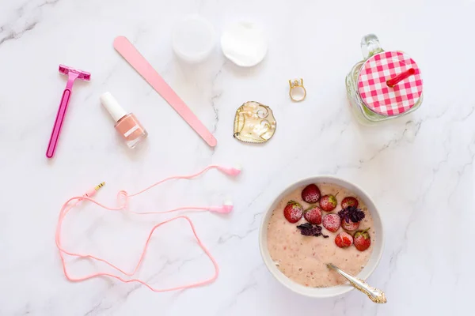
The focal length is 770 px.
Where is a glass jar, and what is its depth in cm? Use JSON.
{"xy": [357, 84], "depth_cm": 87.4}
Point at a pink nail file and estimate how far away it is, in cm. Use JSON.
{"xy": [161, 87], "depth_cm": 94.4}
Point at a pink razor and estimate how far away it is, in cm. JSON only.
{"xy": [64, 104], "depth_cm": 93.8}
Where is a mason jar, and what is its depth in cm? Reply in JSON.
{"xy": [383, 84], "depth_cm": 86.9}
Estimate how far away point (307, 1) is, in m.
0.948
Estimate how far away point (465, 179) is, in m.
0.952
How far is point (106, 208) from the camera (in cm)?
94.8
